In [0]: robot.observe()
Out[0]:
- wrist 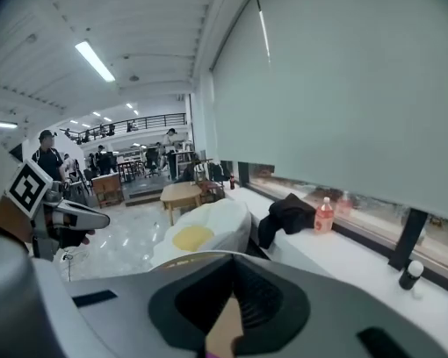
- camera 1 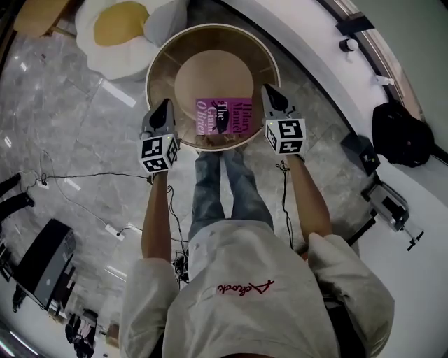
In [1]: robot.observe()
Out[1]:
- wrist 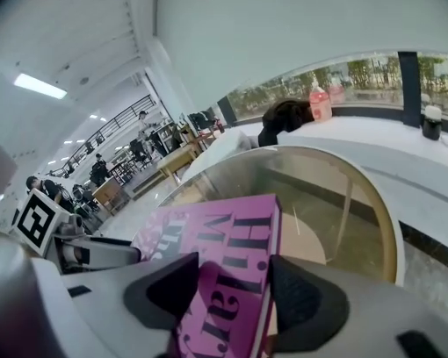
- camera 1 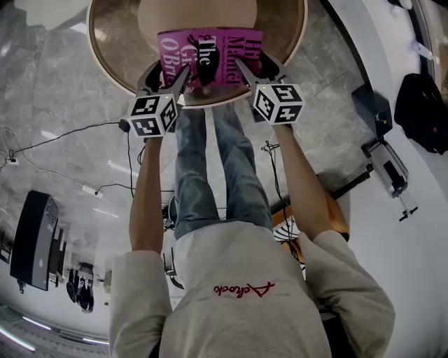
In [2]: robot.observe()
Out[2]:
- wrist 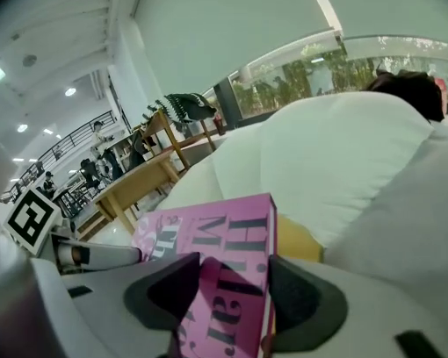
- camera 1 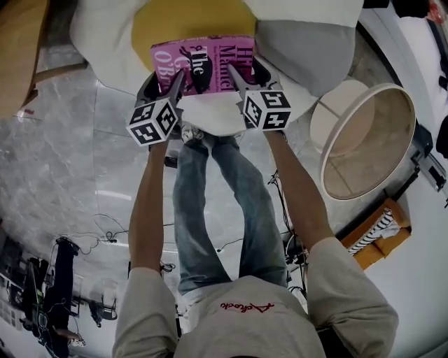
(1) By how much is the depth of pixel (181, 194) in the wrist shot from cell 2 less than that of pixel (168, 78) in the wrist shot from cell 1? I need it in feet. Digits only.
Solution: 4.9
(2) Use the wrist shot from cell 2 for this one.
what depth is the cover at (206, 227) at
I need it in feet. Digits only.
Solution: 0.4
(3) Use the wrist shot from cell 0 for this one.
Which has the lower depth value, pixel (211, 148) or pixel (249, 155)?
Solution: pixel (249, 155)
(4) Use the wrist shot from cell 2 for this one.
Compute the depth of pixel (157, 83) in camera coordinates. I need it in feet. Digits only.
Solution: 4.7
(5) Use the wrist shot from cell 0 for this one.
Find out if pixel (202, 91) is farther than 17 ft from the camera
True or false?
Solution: false
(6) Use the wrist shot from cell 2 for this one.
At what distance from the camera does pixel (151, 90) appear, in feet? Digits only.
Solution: 4.7
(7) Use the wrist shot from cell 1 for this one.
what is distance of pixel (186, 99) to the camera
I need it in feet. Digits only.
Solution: 7.3
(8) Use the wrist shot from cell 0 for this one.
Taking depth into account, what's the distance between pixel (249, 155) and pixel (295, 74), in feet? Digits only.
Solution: 2.8
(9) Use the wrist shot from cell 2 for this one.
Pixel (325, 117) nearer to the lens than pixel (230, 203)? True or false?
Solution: false
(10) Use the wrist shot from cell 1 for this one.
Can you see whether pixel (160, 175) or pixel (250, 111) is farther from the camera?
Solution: pixel (160, 175)
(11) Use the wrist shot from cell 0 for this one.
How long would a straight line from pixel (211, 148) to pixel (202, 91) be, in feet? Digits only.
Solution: 3.8
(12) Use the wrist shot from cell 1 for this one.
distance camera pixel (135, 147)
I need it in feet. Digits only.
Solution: 14.8
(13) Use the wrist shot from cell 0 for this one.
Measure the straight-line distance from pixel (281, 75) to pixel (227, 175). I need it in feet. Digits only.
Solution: 3.8
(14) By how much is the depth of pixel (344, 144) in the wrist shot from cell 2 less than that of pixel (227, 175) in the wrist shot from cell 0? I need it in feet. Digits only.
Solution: 4.7
